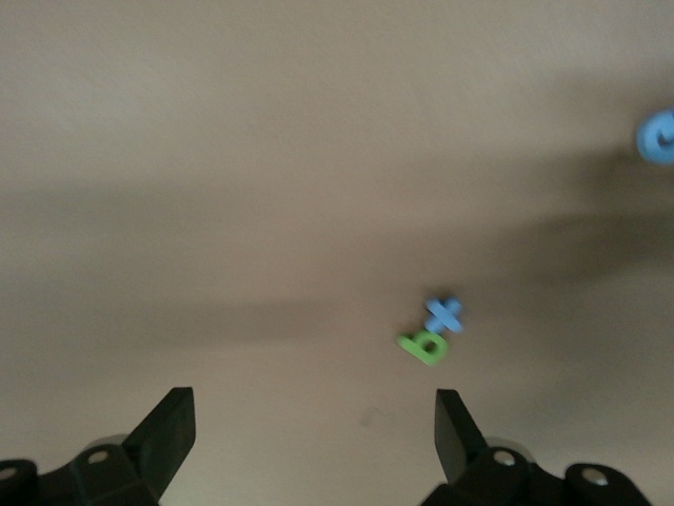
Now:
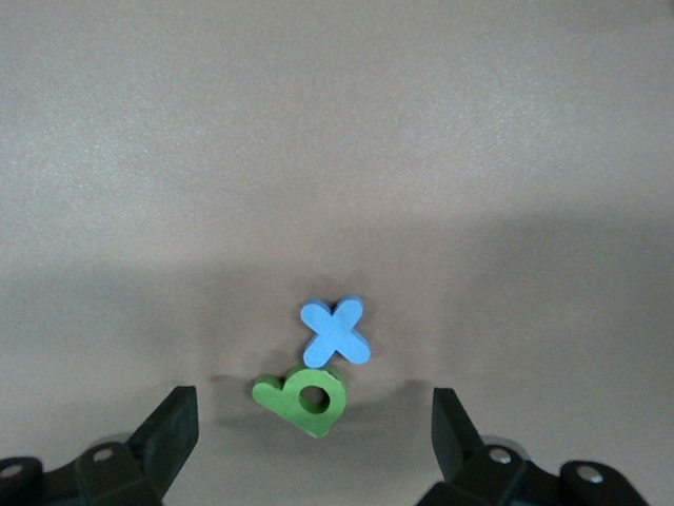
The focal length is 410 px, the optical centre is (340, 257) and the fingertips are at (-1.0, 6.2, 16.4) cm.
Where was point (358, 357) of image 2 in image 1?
[455, 329]
